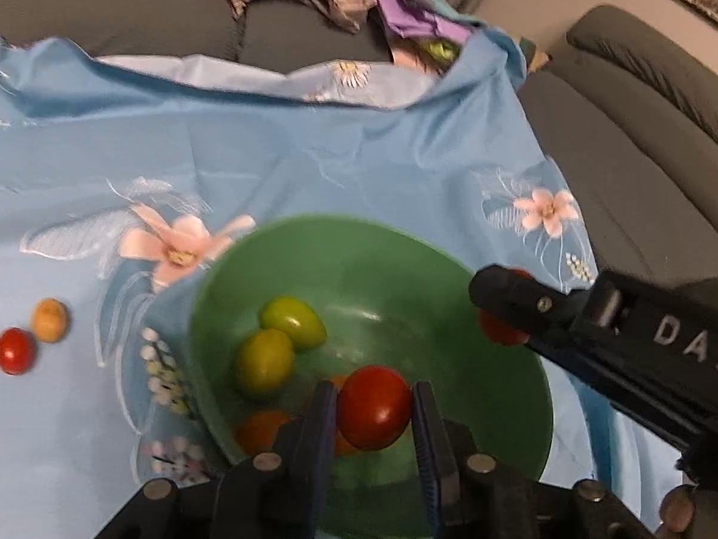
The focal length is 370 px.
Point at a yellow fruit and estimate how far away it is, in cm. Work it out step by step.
Position in the image: (265, 356)
Edge pixels: (243, 343), (284, 383)
Apparent size = sqrt((284 - 243)^2 + (383 - 343)^2) = 57 px
Physical size ≈ 3.3 cm
Depth = focal length * physical size / apparent size = 370 * 3.3 / 57 = 21.4 cm
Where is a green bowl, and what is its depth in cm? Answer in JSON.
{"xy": [389, 296], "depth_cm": 27.7}
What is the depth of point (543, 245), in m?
0.530
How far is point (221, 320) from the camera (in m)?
0.184
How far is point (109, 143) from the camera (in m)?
0.293
